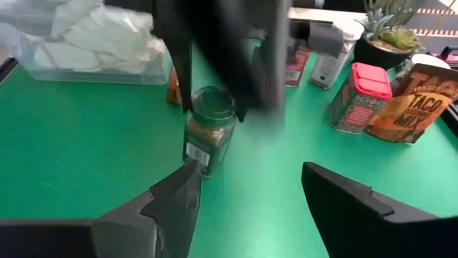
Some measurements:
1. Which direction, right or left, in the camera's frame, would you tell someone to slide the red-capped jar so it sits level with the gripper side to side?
Left.
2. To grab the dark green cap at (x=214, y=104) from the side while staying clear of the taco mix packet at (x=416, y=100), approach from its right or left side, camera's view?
Left.
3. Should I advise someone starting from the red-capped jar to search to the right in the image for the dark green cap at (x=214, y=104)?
No.
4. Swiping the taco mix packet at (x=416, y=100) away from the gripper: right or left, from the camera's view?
Right.
